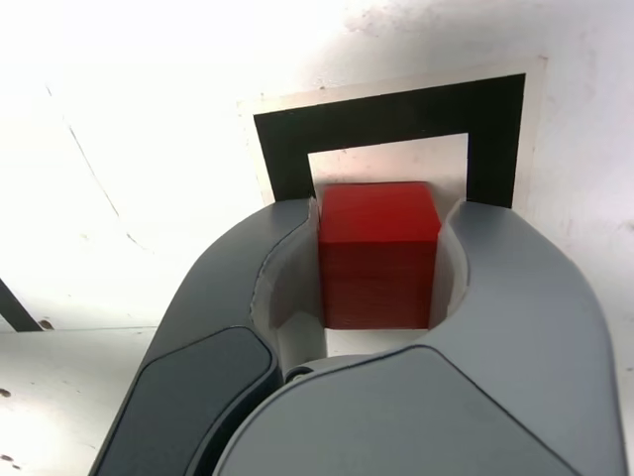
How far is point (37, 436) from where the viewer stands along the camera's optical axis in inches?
12.70

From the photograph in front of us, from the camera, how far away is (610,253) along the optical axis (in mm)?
164

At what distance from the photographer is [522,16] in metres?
0.121

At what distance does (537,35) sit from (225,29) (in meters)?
0.103

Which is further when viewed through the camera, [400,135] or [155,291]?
[155,291]

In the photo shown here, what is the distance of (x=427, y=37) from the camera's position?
12.7cm

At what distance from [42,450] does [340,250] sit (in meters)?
0.375

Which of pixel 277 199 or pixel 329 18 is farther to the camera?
pixel 277 199

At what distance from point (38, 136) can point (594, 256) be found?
24.5 centimetres

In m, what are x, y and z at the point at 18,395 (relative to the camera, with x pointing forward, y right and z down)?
(0.287, -0.222, 0.117)

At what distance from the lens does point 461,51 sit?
5.04 inches

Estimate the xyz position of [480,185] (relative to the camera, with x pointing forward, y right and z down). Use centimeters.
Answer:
(15.4, 6.7, -2.1)

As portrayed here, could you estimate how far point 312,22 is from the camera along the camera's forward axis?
0.421ft

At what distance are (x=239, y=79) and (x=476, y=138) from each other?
91mm

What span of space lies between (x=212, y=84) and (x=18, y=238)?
140mm

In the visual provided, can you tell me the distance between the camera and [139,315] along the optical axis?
22.1 cm

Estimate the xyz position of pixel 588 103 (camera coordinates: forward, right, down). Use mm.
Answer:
(132, 95, -47)

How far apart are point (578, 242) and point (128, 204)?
0.654 ft

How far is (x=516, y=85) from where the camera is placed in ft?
0.433

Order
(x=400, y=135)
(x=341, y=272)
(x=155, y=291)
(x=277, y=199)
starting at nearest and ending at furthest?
(x=341, y=272) < (x=400, y=135) < (x=277, y=199) < (x=155, y=291)

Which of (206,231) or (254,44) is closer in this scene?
(254,44)

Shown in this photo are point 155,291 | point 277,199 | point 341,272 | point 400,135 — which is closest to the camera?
point 341,272

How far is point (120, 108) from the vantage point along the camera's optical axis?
0.153 metres
